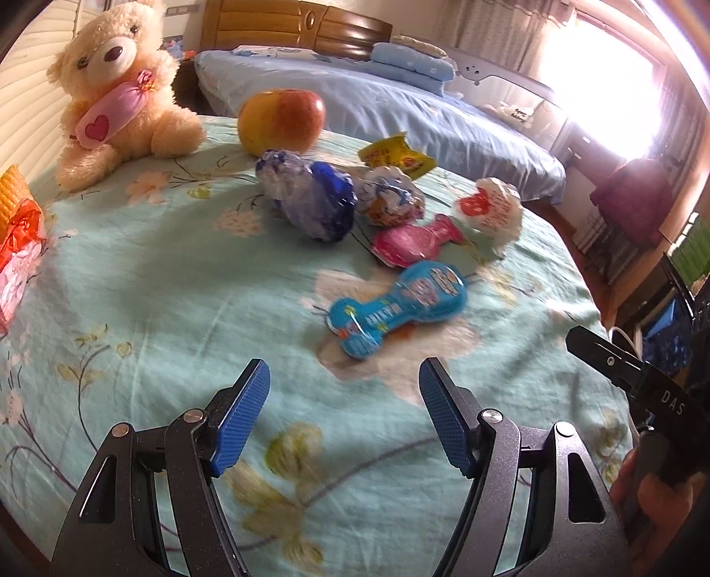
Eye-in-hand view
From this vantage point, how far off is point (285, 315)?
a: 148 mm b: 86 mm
a
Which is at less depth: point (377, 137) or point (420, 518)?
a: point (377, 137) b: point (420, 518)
b
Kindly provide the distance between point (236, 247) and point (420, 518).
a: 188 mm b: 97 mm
a
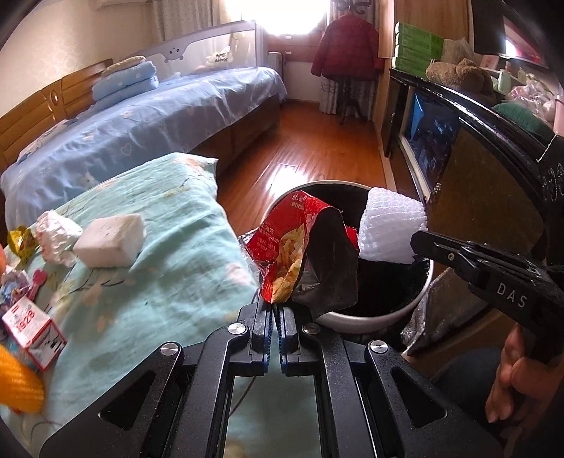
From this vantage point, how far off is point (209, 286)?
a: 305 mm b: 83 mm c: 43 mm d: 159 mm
d
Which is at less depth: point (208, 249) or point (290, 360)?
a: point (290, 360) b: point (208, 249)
a
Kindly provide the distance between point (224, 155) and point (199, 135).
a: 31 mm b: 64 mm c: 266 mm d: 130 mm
c
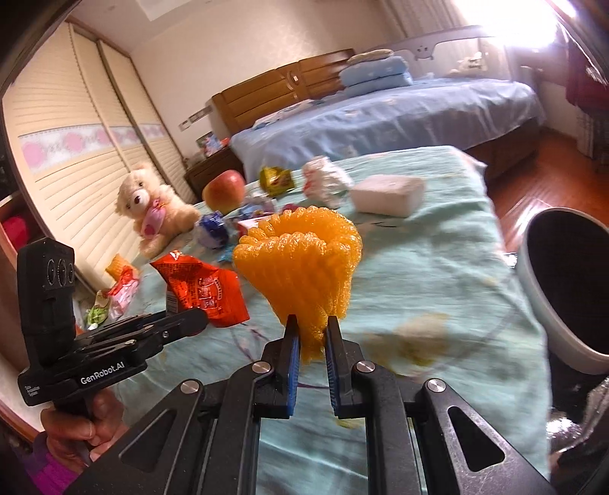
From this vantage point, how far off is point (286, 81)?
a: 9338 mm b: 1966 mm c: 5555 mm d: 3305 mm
b
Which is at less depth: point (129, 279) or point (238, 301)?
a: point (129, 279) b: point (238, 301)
b
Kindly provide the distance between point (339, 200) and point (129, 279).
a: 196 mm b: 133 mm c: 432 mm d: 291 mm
c
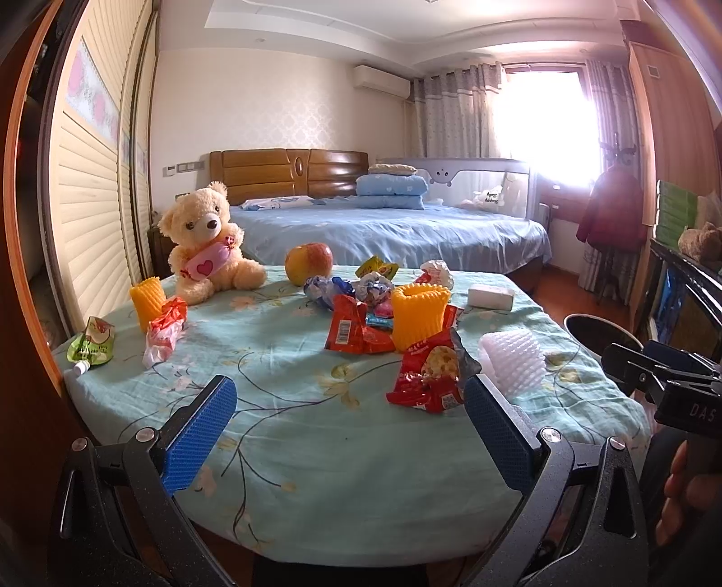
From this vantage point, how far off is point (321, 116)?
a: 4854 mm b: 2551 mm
b
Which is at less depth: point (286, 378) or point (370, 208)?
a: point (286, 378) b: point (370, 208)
a
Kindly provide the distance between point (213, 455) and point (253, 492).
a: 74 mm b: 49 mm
b
